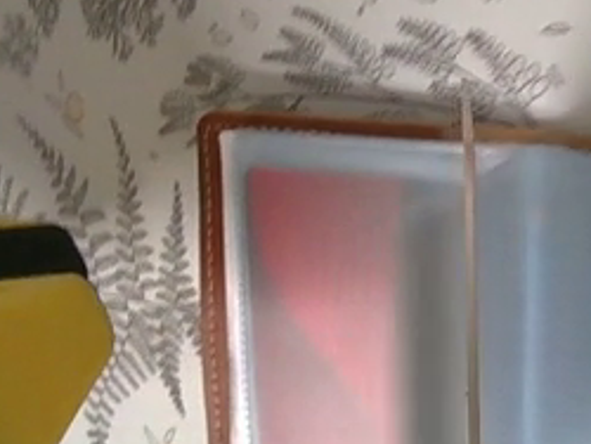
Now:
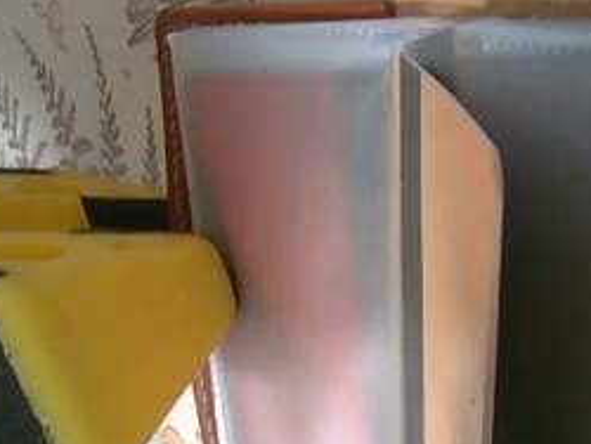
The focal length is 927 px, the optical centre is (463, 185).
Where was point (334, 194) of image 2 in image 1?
[382, 244]
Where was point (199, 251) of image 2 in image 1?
moved
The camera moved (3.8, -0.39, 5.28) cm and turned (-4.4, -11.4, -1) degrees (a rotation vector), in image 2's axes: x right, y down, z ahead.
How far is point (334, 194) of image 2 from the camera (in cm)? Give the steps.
Match in image 1: (382, 244)
Lens distortion: small
Corrected for the turn = (382, 244) rotated by (4.4, 11.4, 1) degrees = (567, 173)
Disparity in x = 567 - 334 = 233 px
Pixels from centre = 567 - 463 = 104 px
Depth = (focal length × move right - pixels from centre × move ahead) / disparity = (927 × 3.8 - 104 × 5.28) / 233 = (3522.6 - 549.12) / 233 = 2973.48 / 233 = 12.8 cm
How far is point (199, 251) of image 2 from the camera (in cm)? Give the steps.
Match in image 1: it moved, so can't triangulate
Depth by eye ≈ 14.3 cm
